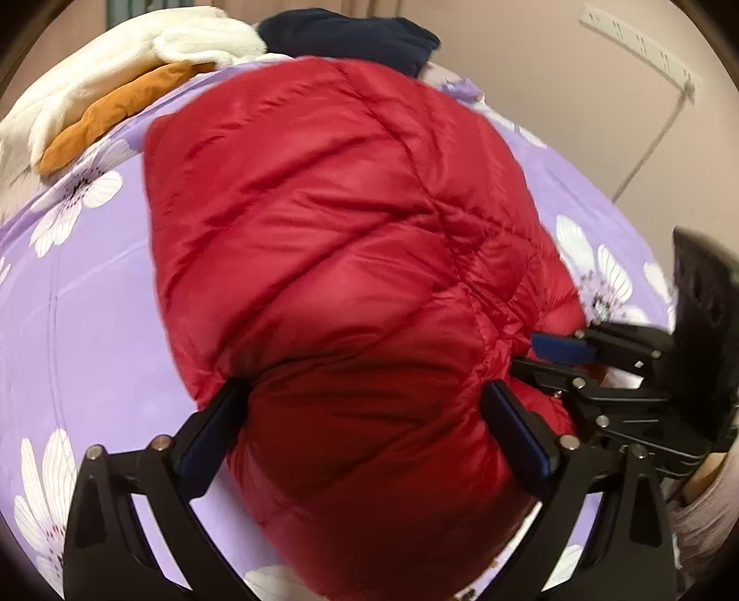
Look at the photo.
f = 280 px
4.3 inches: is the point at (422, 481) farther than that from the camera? No
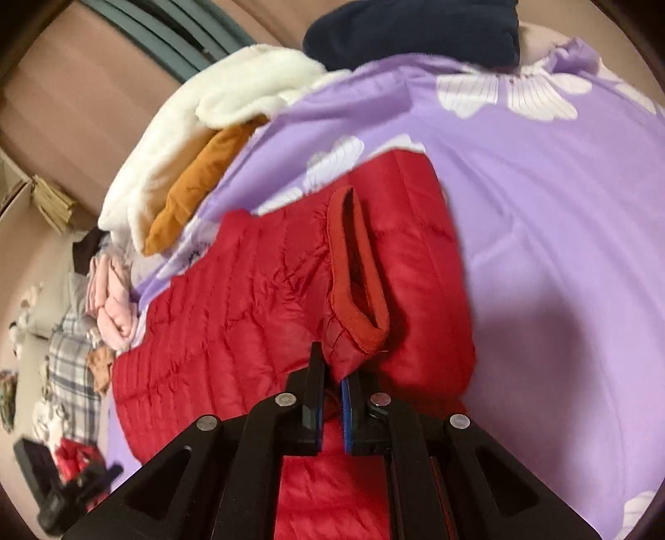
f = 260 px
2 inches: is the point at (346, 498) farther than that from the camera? Yes
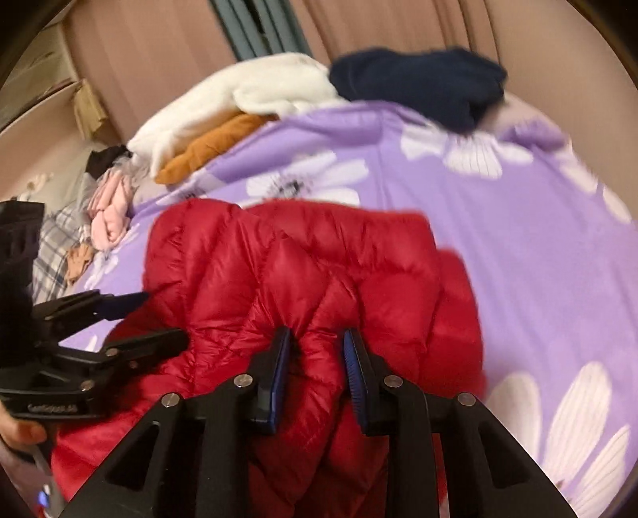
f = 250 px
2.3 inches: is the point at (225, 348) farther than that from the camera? Yes
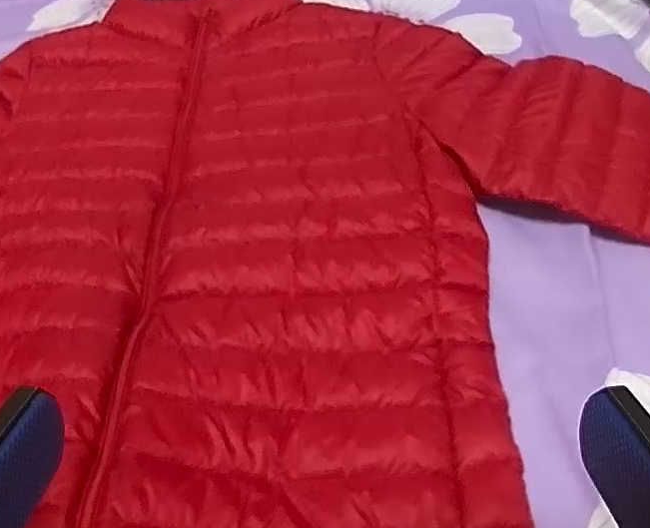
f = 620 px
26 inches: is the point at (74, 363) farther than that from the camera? No
